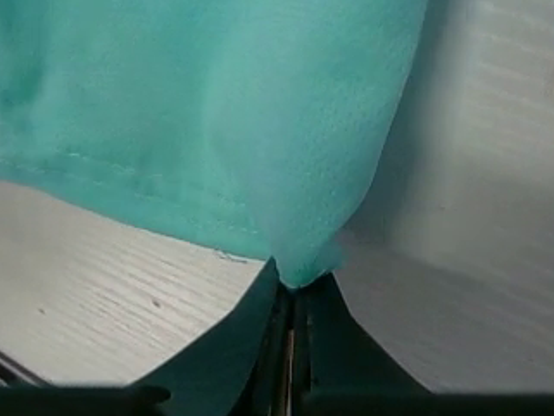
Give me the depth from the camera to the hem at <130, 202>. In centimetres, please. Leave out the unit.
17.0
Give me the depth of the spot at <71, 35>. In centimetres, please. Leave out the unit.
16.3
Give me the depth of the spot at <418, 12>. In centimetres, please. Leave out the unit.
11.4
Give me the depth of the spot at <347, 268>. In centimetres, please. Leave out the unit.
15.0
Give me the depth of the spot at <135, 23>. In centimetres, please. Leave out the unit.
15.1
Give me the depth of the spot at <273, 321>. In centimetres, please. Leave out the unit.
10.3
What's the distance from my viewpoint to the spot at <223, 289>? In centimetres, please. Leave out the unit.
17.6
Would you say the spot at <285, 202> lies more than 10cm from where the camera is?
Yes
